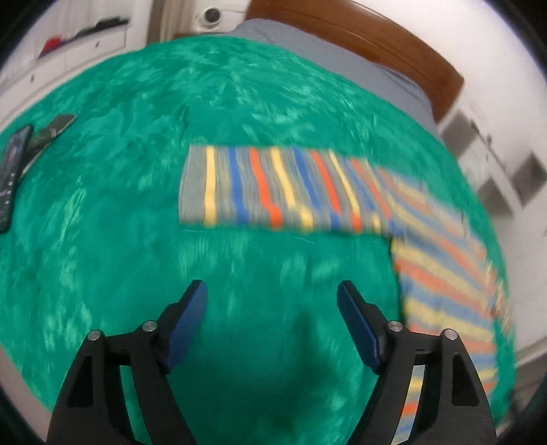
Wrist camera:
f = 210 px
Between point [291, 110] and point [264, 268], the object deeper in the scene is point [291, 110].
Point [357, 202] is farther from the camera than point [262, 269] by 7 centimeters.
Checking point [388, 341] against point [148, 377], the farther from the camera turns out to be point [388, 341].
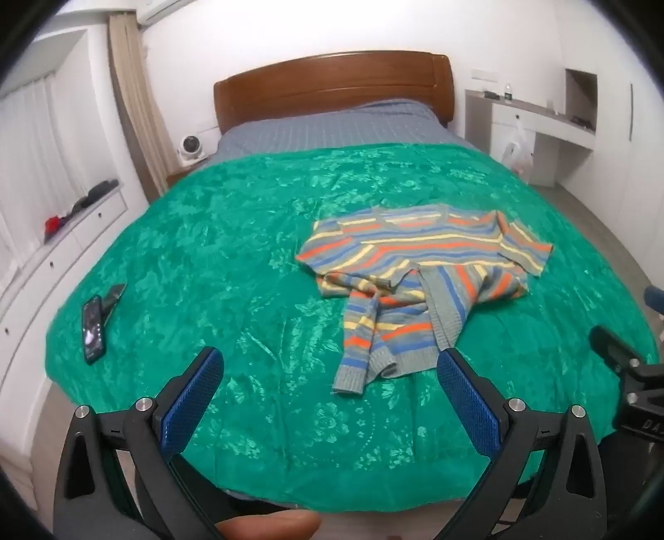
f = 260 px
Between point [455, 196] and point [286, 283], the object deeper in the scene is point [455, 196].
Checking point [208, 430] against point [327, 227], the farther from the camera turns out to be point [327, 227].
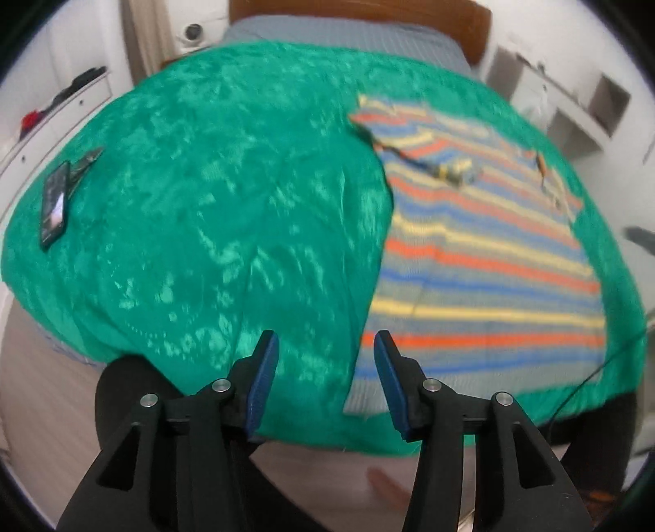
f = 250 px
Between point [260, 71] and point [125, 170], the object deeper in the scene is point [260, 71].
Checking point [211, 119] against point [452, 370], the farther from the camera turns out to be point [211, 119].
